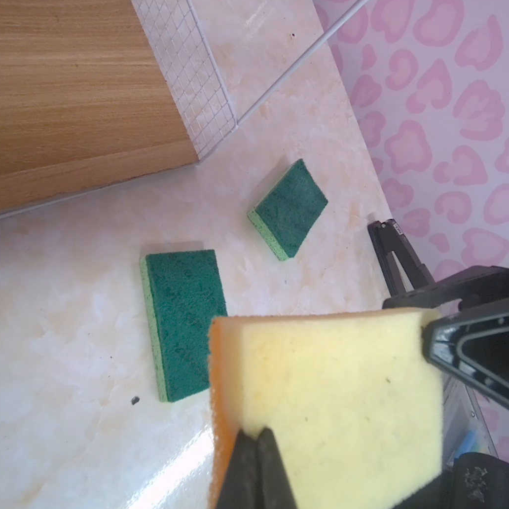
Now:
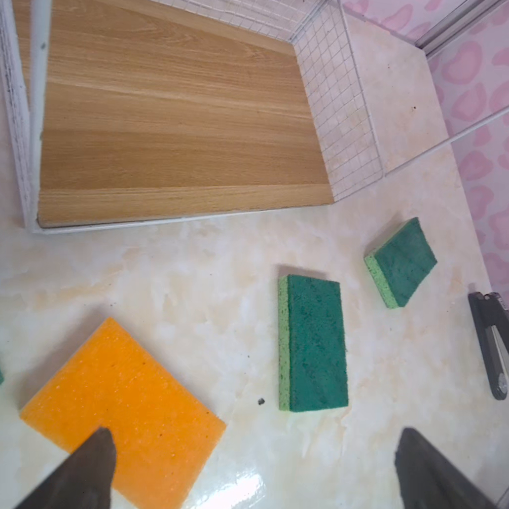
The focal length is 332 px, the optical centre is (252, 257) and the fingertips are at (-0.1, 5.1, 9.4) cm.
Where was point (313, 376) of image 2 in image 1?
[190, 358]
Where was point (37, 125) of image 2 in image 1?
out of view
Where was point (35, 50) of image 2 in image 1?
out of view
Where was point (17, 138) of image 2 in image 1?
out of view
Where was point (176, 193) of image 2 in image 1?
out of view
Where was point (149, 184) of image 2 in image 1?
out of view
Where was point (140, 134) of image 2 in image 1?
out of view
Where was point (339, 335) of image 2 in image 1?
[219, 306]
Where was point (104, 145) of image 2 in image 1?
out of view
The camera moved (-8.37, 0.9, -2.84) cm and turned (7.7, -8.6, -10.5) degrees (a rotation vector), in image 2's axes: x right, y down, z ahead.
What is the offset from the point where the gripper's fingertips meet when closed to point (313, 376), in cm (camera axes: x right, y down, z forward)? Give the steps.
Match in image 1: (190, 358)
Lens distortion: small
Without the rotation = (190, 358) rotated by (-7.7, 8.6, 10.5) degrees = (217, 397)
Parallax in x = 217 - 313 = -96 px
Pixels from centre = 217 - 252 = -35 px
Depth = (focal length * move right - pixels from centre * move ahead) / parallax = (332 * (-8.37) - (-35) * (-2.84)) / (-96) = (-2778.84 - 99.4) / (-96) = -2878.24 / (-96) = 30.0 cm
Right of the camera ≈ 5.5 cm
Down from the camera ≈ 10.0 cm
Offset = (right, down, depth) - fingertips = (5.5, 10.0, 30.0) - (-0.1, 5.1, 9.4) = (5.6, 4.9, 20.6) cm
Between the fingers? no
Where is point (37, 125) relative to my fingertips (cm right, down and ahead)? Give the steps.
Match in image 1: out of view, so can't triangulate
Depth by eye ≈ 12.2 cm
Right of the camera ≈ -7.9 cm
Down from the camera ≈ -4.6 cm
Offset = (right, down, depth) - fingertips = (-7.9, -4.6, 12.2) - (-0.1, 5.1, 9.4) = (-7.8, -9.7, 2.8) cm
Between the fingers? no
